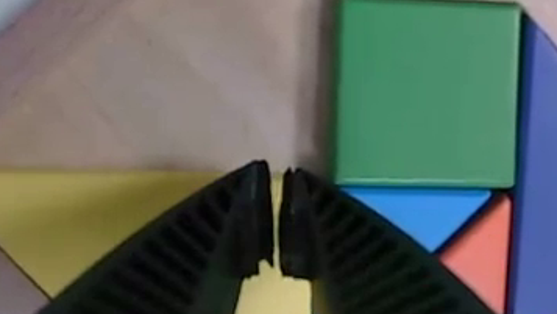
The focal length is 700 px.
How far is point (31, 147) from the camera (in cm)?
13.2
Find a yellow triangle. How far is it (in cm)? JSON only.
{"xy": [72, 216], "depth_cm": 13.2}
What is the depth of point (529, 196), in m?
0.135
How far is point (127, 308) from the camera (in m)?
0.093
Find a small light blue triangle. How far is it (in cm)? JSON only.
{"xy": [422, 213], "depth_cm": 13.3}
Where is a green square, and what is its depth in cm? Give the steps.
Pixel: (428, 92)
Endpoints: (422, 186), (430, 0)
Span in the image = √((430 − 422)² + (186 − 0)²) = 186 px
Real span ≈ 3.5 cm
Distance = focal length × real span ÷ span in the image = 700 × 3.5 ÷ 186 = 13.2 cm
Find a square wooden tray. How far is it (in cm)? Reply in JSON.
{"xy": [181, 44], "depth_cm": 13.4}
